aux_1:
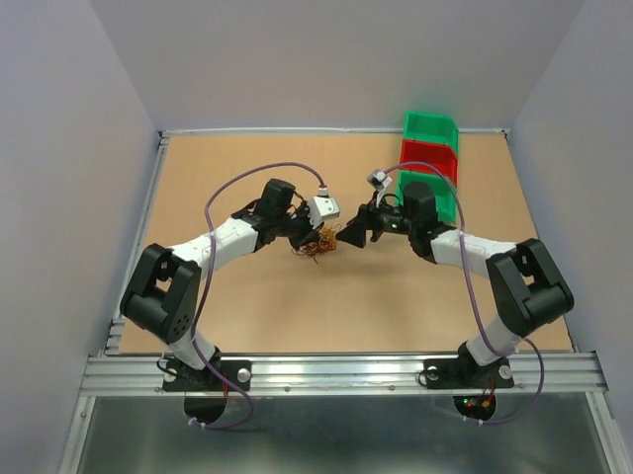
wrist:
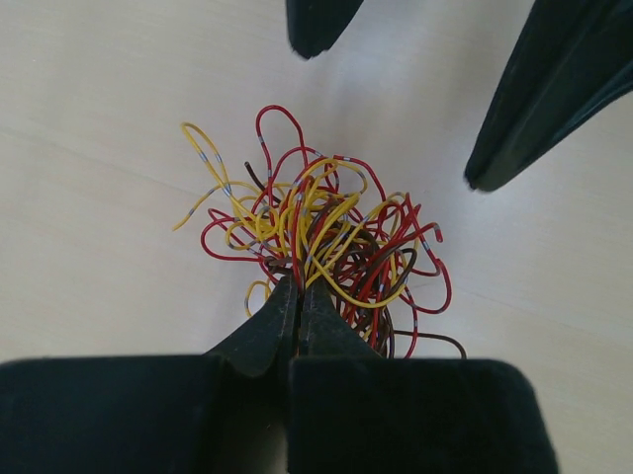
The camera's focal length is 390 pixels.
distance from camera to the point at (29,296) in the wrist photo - 23 cm
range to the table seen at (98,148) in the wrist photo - 23 cm
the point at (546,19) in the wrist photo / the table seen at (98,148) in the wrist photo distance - 24 cm
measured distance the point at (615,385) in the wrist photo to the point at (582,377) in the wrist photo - 2 cm
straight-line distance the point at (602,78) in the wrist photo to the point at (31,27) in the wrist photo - 30 cm
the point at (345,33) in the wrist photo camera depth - 23 cm
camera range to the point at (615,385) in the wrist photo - 22 cm
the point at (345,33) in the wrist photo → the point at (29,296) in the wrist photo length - 25 cm
